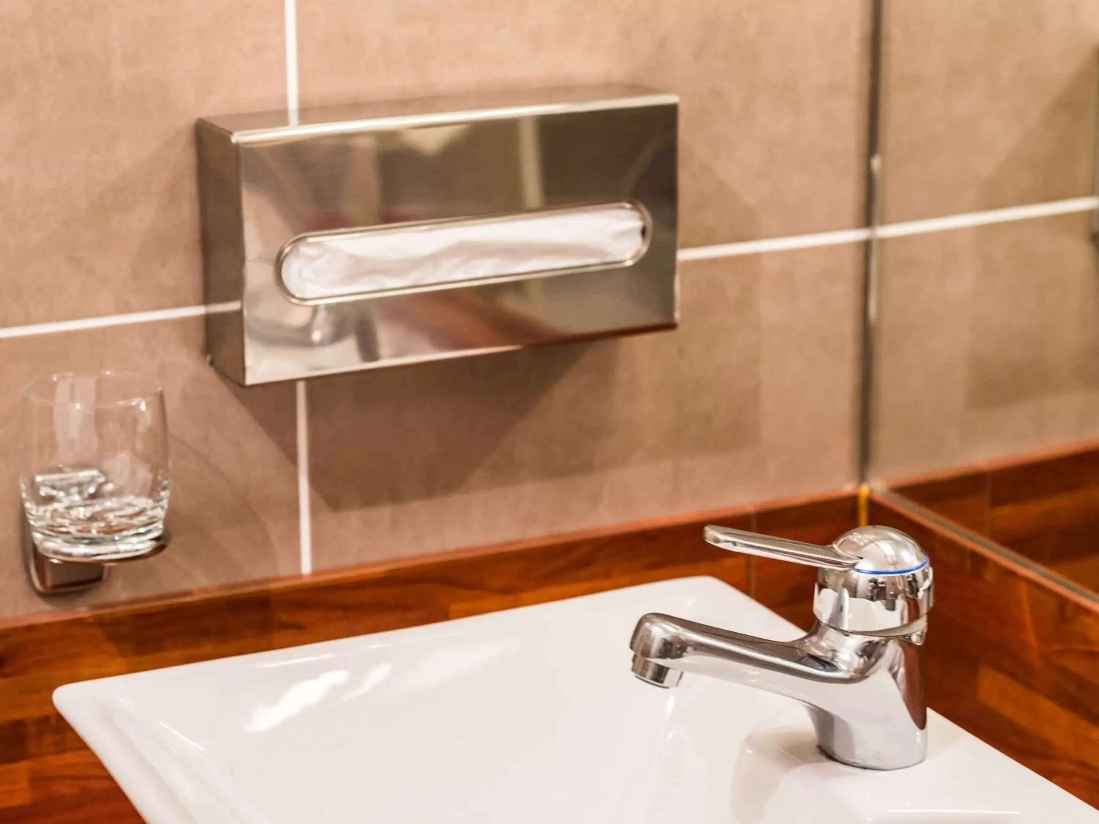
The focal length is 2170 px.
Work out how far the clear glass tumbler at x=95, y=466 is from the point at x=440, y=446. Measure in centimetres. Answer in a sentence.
As the crow flies, the clear glass tumbler at x=95, y=466 to the point at x=440, y=446 is 20.3 cm.

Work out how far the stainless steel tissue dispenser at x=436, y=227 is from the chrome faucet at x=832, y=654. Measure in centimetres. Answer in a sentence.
As the crow flies, the stainless steel tissue dispenser at x=436, y=227 to the chrome faucet at x=832, y=654 is 29.8 cm.

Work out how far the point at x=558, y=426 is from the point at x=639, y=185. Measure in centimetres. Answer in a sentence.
As the crow flies, the point at x=558, y=426 to the point at x=639, y=185 is 16.0 cm.

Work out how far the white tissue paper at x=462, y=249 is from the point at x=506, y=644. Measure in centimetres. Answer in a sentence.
As the crow flies, the white tissue paper at x=462, y=249 to the point at x=506, y=644 is 20.6 cm.

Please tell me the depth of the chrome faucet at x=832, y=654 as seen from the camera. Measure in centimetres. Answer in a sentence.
The chrome faucet at x=832, y=654 is at a depth of 101.4 cm.

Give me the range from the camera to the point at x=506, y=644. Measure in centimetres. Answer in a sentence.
From the viewpoint of this photo, the point at x=506, y=644 is 112.8 cm away.

